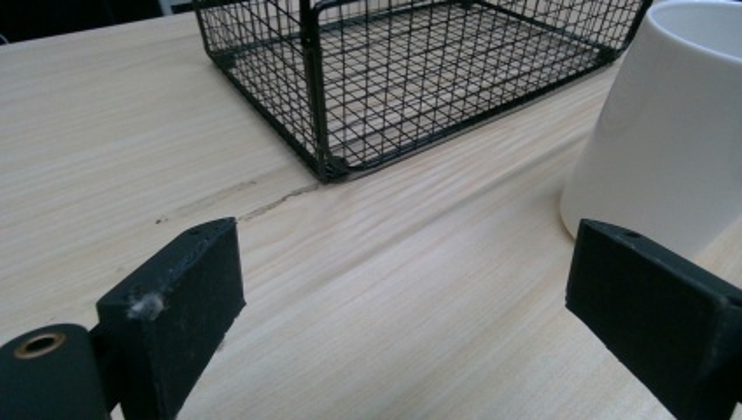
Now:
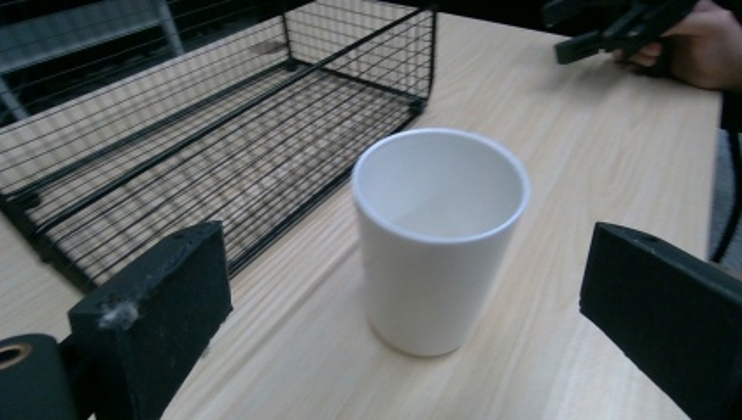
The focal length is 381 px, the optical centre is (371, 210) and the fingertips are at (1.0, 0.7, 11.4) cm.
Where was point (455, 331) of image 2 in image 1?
[688, 238]
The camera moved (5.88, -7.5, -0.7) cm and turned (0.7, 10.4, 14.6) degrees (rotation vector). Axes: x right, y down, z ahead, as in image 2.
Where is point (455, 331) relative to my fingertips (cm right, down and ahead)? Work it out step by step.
Same point in image 1: (688, 238)
Lens distortion: small
Without the rotation = (688, 238) rotated by (-0.7, -10.4, -14.6) degrees = (584, 176)
Disparity in y = 176 - 331 = -155 px
Pixels from centre = 176 - 210 = -34 px
Depth = (focal length * move down - pixels from centre * move ahead) / disparity = (381 * (-7.5) - (-34) * (-0.7)) / (-155) = (-2857.5 - 23.8) / (-155) = -2881.3 / (-155) = 18.6 cm
Right of the camera = (x - centre x) * depth / focal length = (455 - 371) * 18.6 / 381 = 4.1 cm
Down from the camera = (y - centre y) * depth / focal length = (331 - 210) * 18.6 / 381 = 5.9 cm
From the fingertips = (right, down, depth) - fingertips = (4.1, 5.9, 18.6) - (1.0, 0.7, 11.4) = (3.1, 5.2, 7.2) cm
Is that point where the fingertips would close? no
